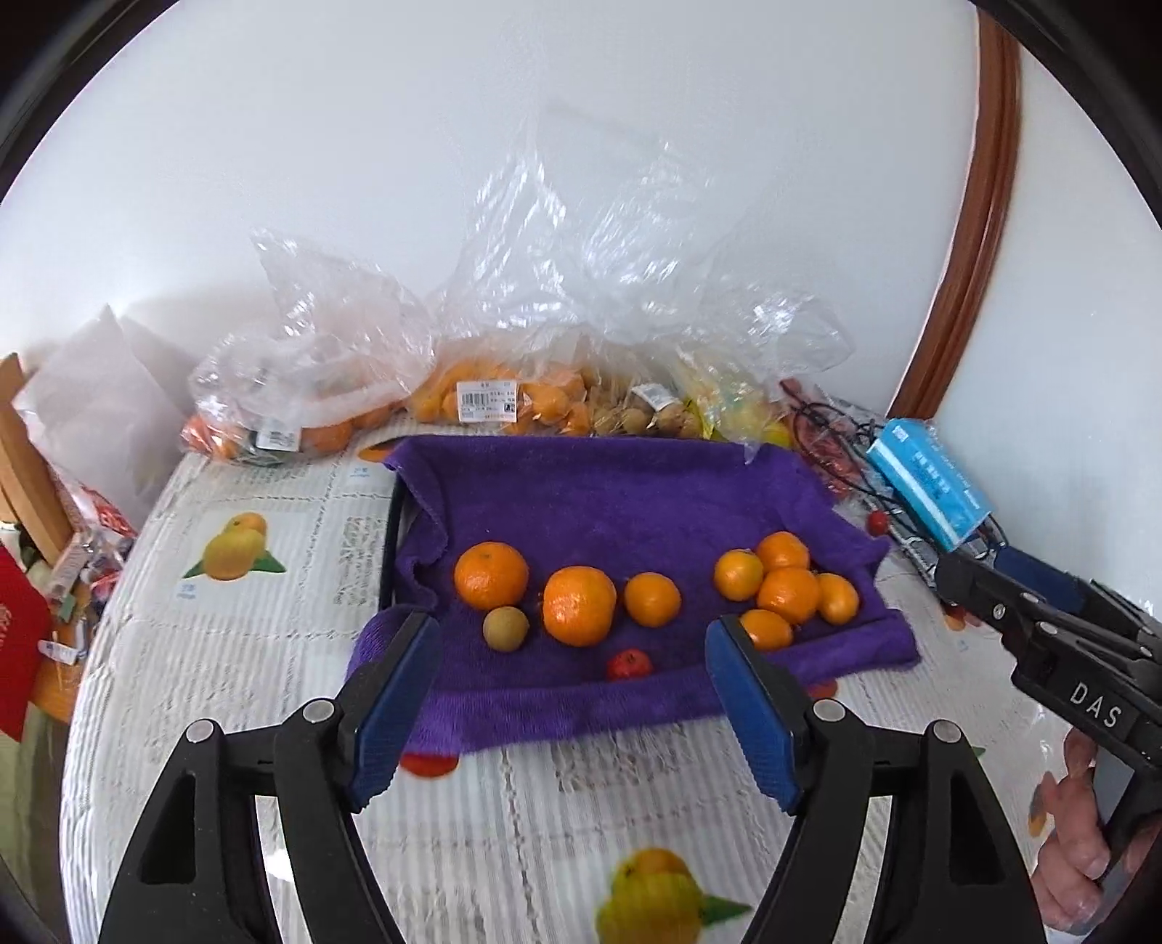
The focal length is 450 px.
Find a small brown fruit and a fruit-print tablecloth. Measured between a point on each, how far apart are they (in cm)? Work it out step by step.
Small brown fruit: pixel (505, 629), depth ≈ 22.9 cm
Fruit-print tablecloth: pixel (240, 616), depth ≈ 21.9 cm
Difference across the image ≈ 17.4 cm
Depth difference = 22.9 - 21.9 = 1.0 cm
Distance = √(difference across the image² + depth difference²) = √(17.4² + 1.0²) = 17.4 cm
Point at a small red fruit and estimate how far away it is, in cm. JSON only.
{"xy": [630, 663], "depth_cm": 22.3}
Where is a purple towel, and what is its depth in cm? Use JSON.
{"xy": [624, 500], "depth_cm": 34.8}
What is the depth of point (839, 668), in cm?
24.3
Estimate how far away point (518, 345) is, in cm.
33.7
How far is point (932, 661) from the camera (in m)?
0.27
